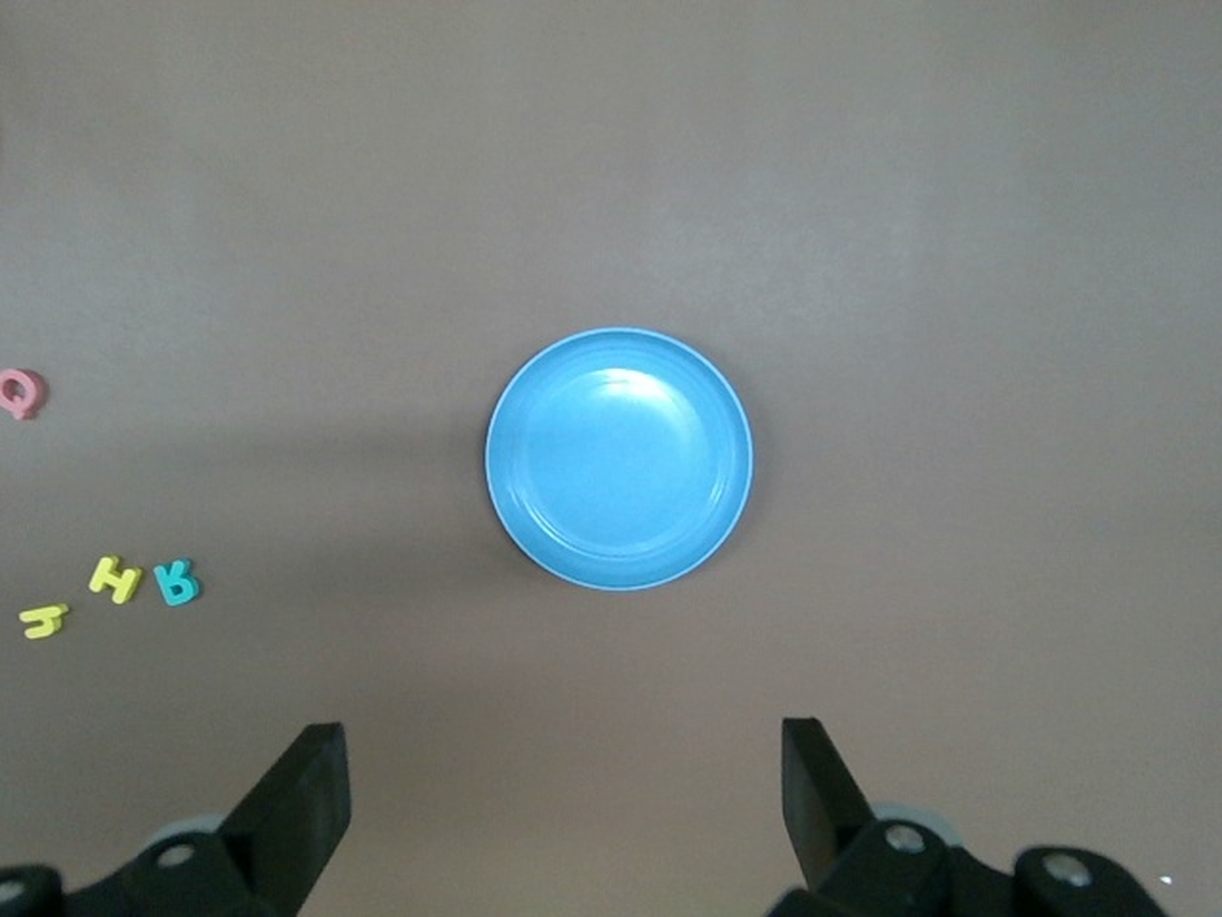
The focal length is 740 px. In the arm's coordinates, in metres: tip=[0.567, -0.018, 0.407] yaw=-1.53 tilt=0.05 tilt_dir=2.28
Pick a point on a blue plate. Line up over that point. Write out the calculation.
Blue plate: pixel (617, 457)
Going straight down, the gripper lands at: (617, 460)
Error right in the picture ≈ -0.001 m
Error up in the picture ≈ 0.003 m
Picture right, in the arm's axes = (cos(yaw), sin(yaw)) = (cos(-1.53), sin(-1.53)) = (0.041, -0.999)
Picture up, in the arm's axes = (-sin(yaw), cos(yaw)) = (0.999, 0.041)
Move = error right × picture right + error up × picture up = -0.001 × (0.041, -0.999) + 0.003 × (0.999, 0.041) = (0.003, 0.001) m
Target = tip + move = (0.567, -0.018) + (0.003, 0.001) = (0.570, -0.017) m
Length of the move = √(0.003² + 0.001²) = 0.003 m
Lined up before moving (within 0.02 m)? 0.003 < 0.02, so yes
